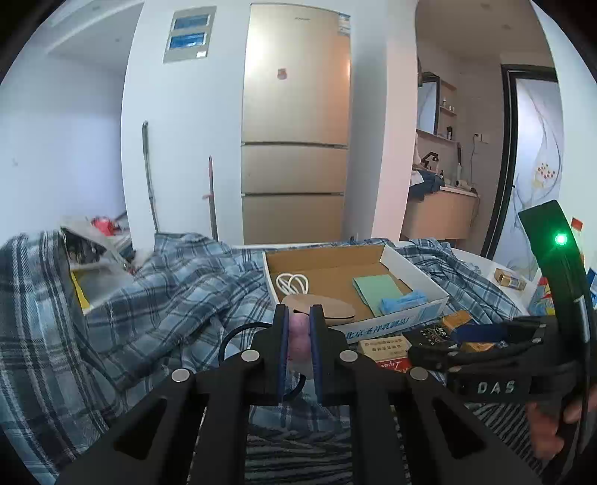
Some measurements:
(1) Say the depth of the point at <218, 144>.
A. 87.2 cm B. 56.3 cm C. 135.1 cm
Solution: C
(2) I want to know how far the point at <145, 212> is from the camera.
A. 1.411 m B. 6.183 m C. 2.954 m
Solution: A
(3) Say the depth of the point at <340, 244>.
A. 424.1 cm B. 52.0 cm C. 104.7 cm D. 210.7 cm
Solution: B
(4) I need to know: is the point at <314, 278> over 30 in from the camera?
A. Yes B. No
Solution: B
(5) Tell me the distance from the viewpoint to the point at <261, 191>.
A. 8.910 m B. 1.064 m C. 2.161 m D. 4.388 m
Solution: B
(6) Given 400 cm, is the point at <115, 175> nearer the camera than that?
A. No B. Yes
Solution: B
